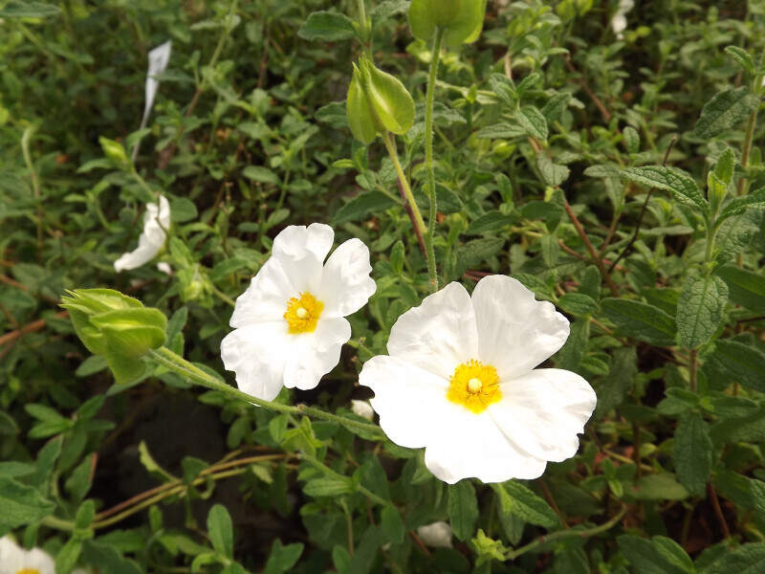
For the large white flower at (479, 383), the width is 2 in.
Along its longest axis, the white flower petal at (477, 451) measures 1 in.
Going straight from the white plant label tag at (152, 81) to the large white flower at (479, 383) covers 9 in.
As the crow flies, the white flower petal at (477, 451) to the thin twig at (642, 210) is 4 in.
